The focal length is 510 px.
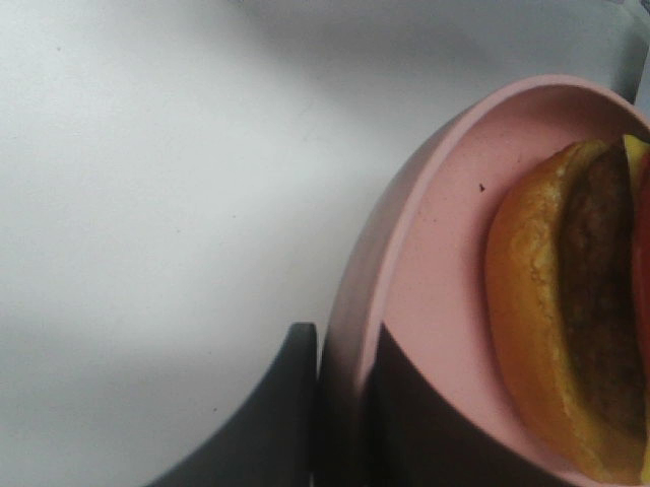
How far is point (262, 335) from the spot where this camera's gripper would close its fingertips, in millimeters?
109

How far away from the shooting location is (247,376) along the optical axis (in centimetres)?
22.1

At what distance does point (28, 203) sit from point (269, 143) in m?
0.095

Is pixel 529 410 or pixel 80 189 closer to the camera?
pixel 529 410

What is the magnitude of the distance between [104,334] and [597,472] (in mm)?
165

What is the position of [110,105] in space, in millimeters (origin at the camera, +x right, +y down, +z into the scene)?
(-79, -44, 189)

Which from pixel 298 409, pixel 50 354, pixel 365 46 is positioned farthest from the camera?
pixel 365 46

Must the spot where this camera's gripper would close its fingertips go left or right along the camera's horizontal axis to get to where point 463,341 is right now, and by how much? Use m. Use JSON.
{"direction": "right", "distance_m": 0.040}

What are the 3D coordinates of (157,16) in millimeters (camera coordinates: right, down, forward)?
(-64, -80, 197)

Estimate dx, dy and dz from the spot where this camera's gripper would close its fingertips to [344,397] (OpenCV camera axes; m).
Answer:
(0.003, 0.001, -0.026)

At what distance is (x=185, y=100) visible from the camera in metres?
0.204

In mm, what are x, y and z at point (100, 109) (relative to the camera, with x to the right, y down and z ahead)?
(-82, -43, 187)

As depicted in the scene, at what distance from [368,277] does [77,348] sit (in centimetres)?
13.3

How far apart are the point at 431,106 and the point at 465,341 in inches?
6.22

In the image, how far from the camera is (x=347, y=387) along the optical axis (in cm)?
9.4

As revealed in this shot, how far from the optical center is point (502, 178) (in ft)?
0.529

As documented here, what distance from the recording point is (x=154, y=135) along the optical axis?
0.198 m

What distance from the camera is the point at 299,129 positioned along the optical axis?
0.231 m

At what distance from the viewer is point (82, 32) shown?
7.24 inches

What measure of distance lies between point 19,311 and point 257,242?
0.091 m

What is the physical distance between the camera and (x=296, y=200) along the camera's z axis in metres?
0.232

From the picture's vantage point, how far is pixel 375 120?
0.832 feet

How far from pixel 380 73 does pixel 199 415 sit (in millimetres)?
179

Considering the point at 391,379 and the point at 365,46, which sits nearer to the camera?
the point at 391,379

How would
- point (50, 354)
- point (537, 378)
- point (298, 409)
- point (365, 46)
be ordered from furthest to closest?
point (365, 46)
point (50, 354)
point (537, 378)
point (298, 409)

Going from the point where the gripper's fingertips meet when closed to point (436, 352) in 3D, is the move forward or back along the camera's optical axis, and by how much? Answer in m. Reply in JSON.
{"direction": "forward", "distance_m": 0.022}

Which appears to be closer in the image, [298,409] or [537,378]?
[298,409]
